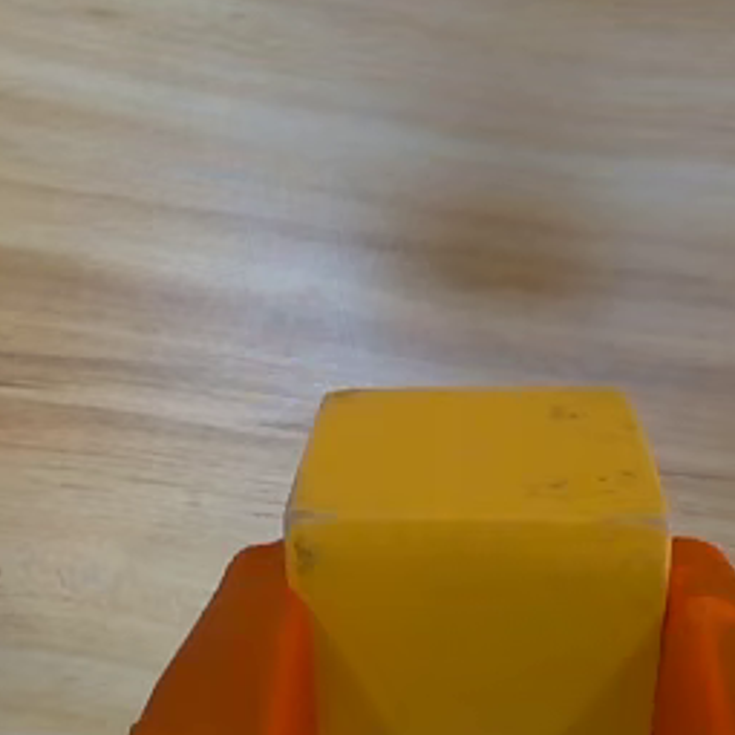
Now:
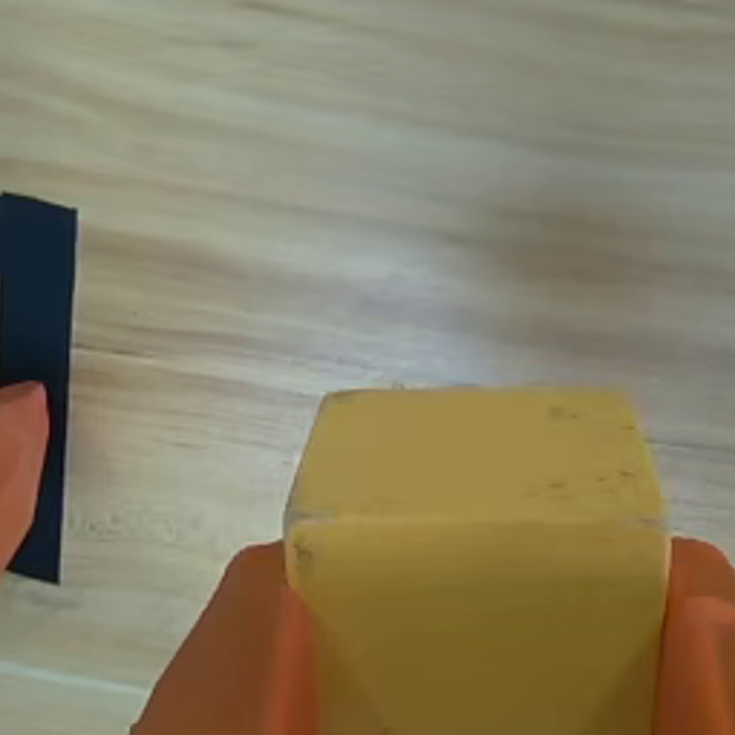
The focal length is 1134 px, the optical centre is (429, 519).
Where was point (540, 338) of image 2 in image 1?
[483, 357]
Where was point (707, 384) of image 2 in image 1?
[675, 404]
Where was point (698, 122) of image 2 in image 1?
[664, 103]
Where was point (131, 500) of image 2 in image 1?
[15, 549]
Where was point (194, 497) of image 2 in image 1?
[89, 544]
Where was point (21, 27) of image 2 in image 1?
out of view
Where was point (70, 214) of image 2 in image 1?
out of view
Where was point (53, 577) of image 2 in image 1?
out of view
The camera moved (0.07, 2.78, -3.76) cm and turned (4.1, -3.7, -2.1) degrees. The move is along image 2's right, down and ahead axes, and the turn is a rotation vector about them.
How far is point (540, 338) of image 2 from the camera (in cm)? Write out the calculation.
Same point in image 1: (483, 357)
Lens distortion: small
Corrected for the turn = (483, 357) rotated by (-4.1, 3.7, 2.1) degrees = (560, 442)
Shift in y = 442 − 338 = 104 px
Pixels from centre = 442 − 519 = -77 px
Depth = (focal length × move down − pixels from centre × move ahead) / shift = (1134 × 2.78 − (-77) × (-3.76)) / 104 = (3152.52 − 289.52) / 104 = 2863 / 104 = 27.5 cm
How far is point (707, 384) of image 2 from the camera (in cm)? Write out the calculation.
Same point in image 1: (675, 404)
Lens distortion: small
Corrected for the turn = (675, 404) rotated by (-4.1, 3.7, 2.1) degrees = (754, 495)
Shift in y = 495 − 384 = 111 px
Pixels from centre = 495 − 519 = -24 px
Depth = (focal length × move down − pixels from centre × move ahead) / shift = (1134 × 2.78 − (-24) × (-3.76)) / 111 = (3152.52 − 90.24) / 111 = 3062.28 / 111 = 27.6 cm
